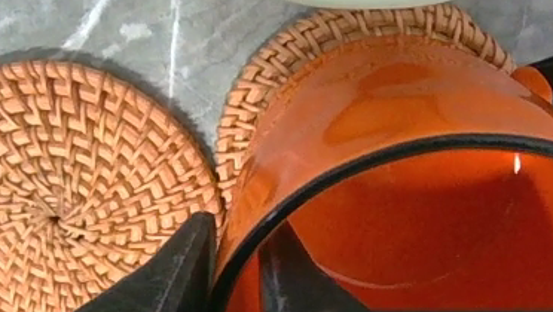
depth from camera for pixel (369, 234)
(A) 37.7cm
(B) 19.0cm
(B) 19.0cm
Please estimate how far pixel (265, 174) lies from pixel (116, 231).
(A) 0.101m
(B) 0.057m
(A) 0.101m
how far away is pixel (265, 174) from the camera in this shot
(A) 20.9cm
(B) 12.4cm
(B) 12.4cm
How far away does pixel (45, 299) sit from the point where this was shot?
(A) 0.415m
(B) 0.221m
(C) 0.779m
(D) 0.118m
(B) 0.221m
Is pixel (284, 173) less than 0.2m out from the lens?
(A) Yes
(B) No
(A) Yes
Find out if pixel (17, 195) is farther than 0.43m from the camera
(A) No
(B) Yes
(A) No
